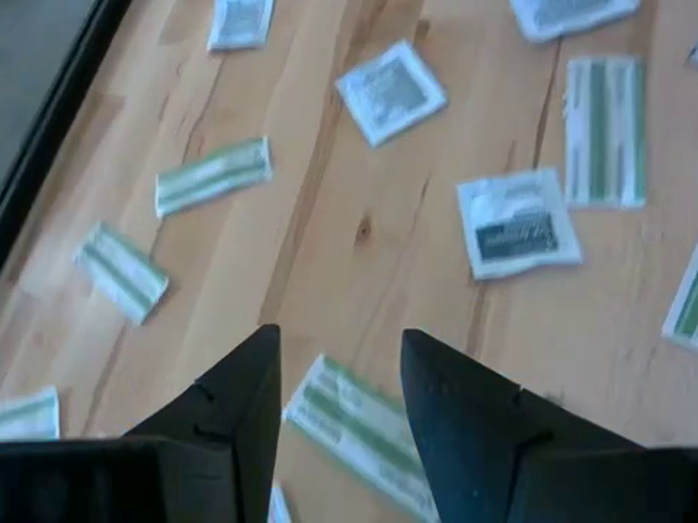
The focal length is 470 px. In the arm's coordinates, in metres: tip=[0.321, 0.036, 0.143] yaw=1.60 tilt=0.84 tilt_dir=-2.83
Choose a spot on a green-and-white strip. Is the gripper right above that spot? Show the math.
Green-and-white strip: at (351, 426)
Spot straight below the gripper: (408, 421)
Gap right in the image: about -0.028 m
Gap up in the image: about -0.001 m
Image right, in the arm's axes = (cos(yaw), sin(yaw)) = (cos(1.60), sin(1.60)) = (-0.029, 1.000)
Image up, in the arm's axes = (-sin(yaw), cos(yaw)) = (-1.000, -0.029)
Move = gap right * image right + gap up * image up = -0.028 * (-0.029, 1.000) + (-0.001) * (-1.000, -0.029) = (0.002, -0.028) m
Goal = tip + move = (0.321, 0.036) + (0.002, -0.028) = (0.323, 0.008) m
Length of the move = sqrt(0.002^2 + (-0.028)^2) = 0.028 m
Lined up (within 0.02 m)? 0.028 >= 0.02, so no
